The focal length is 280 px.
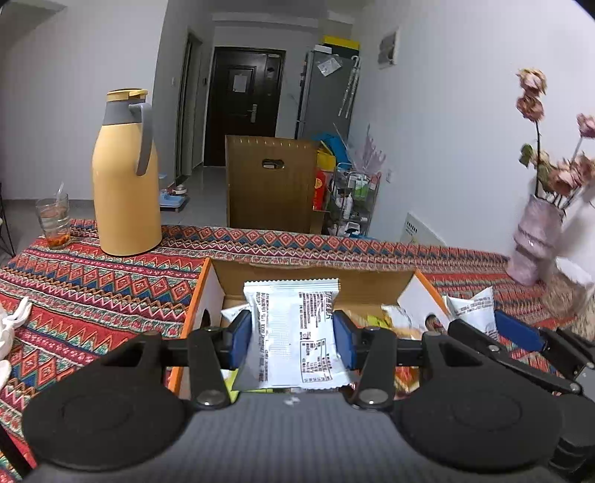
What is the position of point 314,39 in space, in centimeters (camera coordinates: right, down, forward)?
(35.7, -346.3, 364.1)

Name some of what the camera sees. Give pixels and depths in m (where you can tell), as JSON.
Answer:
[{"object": "glass", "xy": [53, 223]}, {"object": "white packet", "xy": [293, 334], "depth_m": 0.142}, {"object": "patterned cloth", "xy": [92, 290], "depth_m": 0.363}, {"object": "open cardboard box", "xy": [372, 286], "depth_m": 0.425}, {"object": "yellow flask", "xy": [126, 178], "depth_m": 0.408}]

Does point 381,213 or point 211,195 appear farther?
point 211,195

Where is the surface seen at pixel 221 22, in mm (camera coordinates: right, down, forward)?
(-1178, -3701, 3330)

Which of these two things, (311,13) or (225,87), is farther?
(225,87)

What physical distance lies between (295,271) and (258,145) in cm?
82.2

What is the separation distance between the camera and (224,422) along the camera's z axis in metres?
0.05

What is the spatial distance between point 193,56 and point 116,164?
3.78 m

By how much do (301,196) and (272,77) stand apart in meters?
3.86

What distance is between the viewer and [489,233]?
0.90 m

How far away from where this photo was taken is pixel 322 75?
8.272ft

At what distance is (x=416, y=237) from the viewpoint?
4.751 ft

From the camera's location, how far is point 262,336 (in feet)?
0.46

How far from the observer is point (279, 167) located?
1.12 meters

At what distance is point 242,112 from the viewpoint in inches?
166.95

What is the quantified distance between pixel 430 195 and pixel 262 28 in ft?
13.55

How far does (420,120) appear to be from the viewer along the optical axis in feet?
4.64
